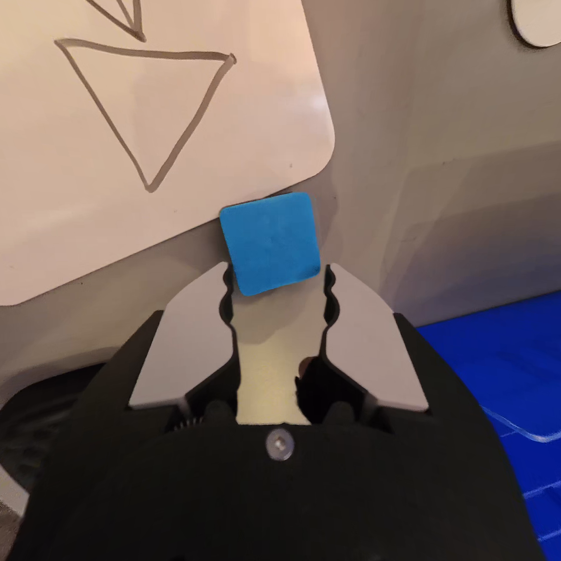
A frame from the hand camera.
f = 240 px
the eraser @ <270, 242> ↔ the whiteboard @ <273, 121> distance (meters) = 0.07
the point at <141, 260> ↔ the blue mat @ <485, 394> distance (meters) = 0.21
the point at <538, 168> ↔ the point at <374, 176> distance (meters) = 0.13
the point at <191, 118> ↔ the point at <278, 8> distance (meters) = 0.07
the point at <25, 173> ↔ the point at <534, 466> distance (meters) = 0.49
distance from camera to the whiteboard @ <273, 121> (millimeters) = 131
